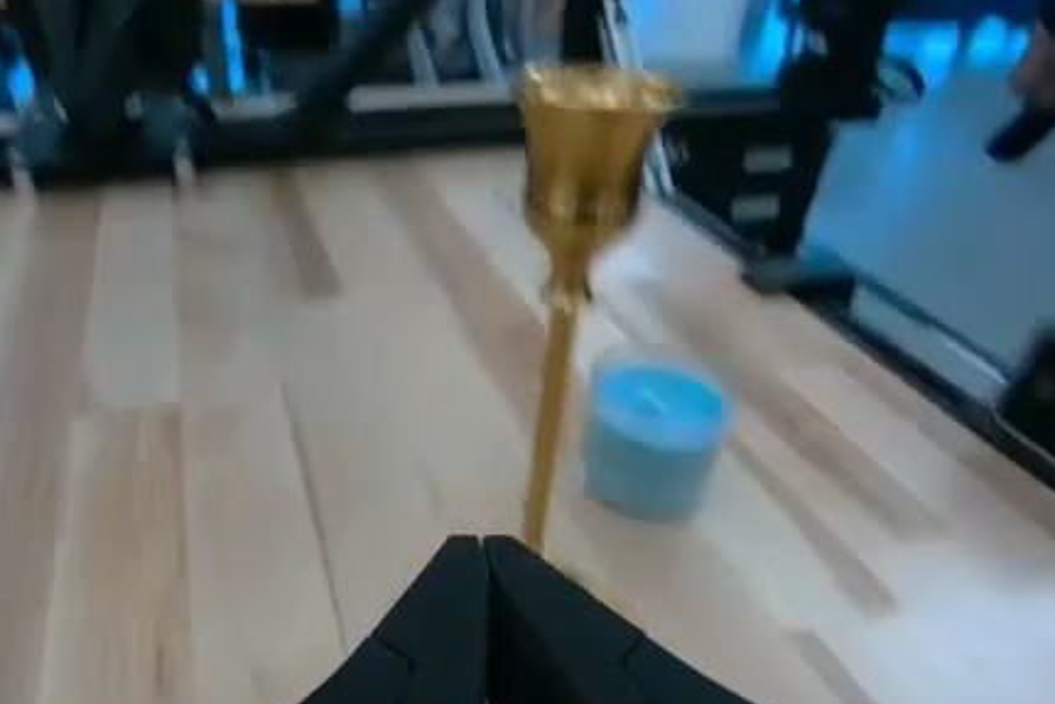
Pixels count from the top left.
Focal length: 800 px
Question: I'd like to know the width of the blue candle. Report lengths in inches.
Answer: It measures about 2 inches.

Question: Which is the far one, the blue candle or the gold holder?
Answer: The blue candle.

